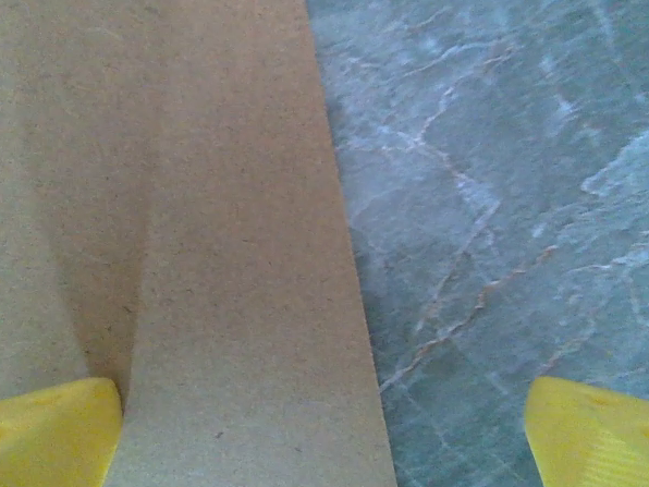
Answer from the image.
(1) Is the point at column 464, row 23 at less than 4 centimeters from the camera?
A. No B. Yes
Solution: A. No
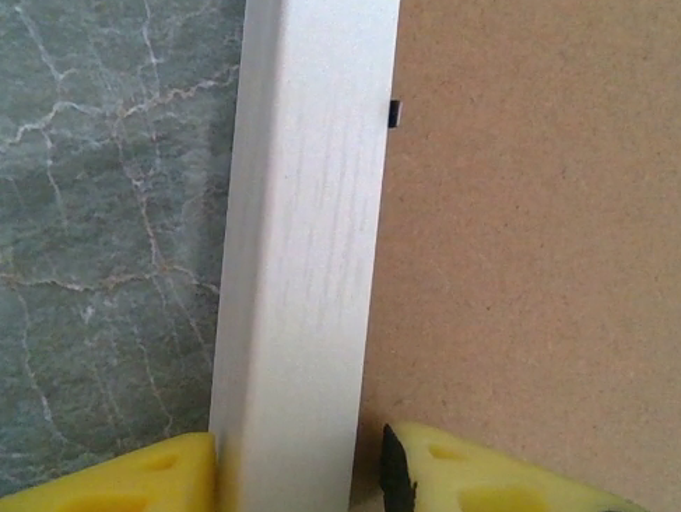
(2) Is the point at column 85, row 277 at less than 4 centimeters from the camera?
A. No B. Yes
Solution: A. No
